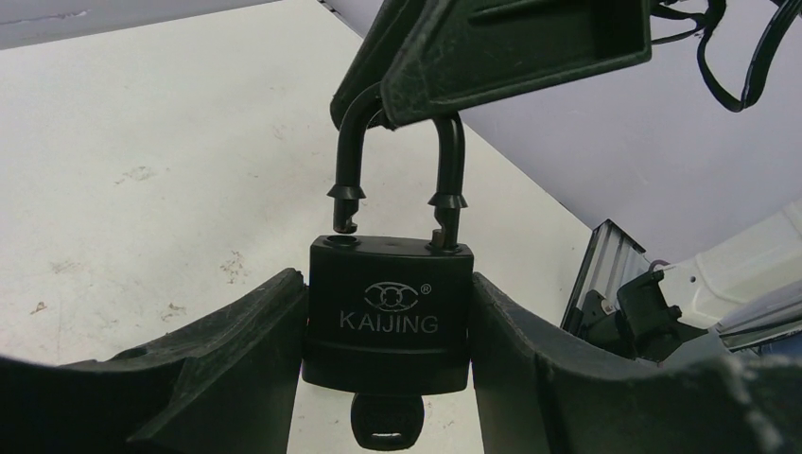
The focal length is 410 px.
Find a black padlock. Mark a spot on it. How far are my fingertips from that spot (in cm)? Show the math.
Where the fingertips would meet: pixel (384, 278), depth ≈ 14.9 cm
Black padlock: pixel (385, 347), depth ≈ 12.7 cm
Forward = object depth − fingertip depth = 12.7 − 14.9 = -2.2 cm
Right of the fingertips ≈ 0.1 cm
Down from the fingertips ≈ 1.9 cm
Distance = √(forward² + right² + down²) = √((-2.2)² + 0.1² + 1.9²) = 2.9 cm
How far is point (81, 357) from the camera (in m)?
0.318
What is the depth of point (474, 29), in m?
0.113
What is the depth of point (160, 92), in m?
0.498
